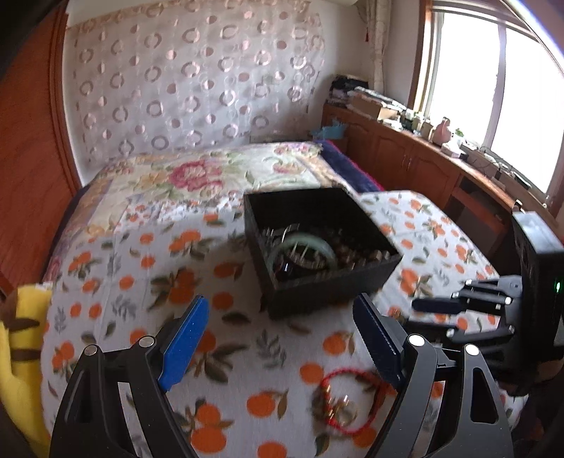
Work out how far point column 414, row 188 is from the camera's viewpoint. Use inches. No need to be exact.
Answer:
49 inches
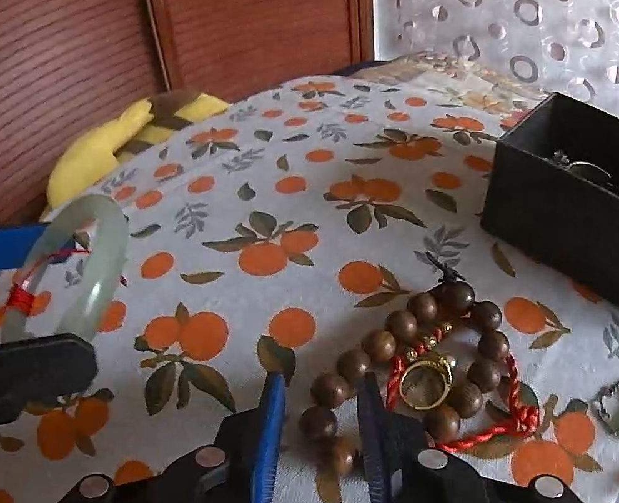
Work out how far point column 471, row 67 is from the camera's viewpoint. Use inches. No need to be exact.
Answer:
46 inches
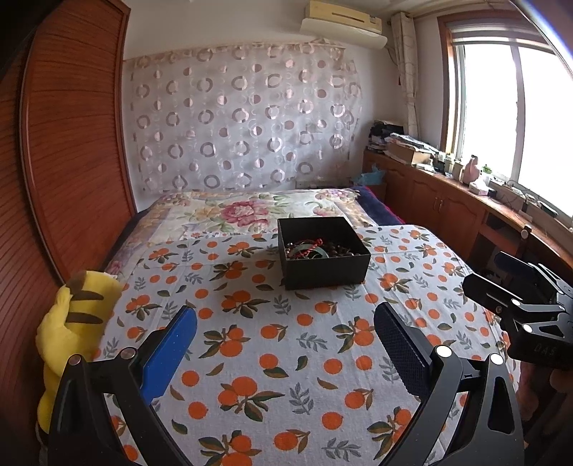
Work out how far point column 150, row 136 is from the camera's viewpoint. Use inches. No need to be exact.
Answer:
65 inches
